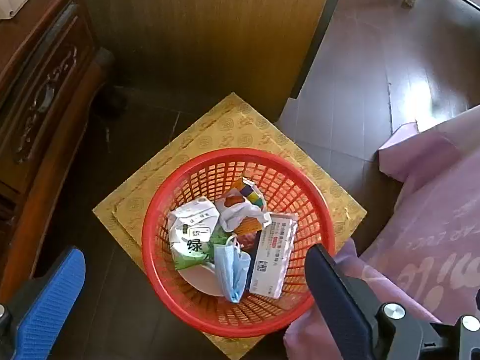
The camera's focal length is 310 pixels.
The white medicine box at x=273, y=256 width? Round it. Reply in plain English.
Measured across, the white medicine box at x=273, y=256 comes to 5 centimeters.
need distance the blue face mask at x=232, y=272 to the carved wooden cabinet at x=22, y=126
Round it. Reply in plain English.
Between the blue face mask at x=232, y=272 and the carved wooden cabinet at x=22, y=126, the distance is 35 centimeters.
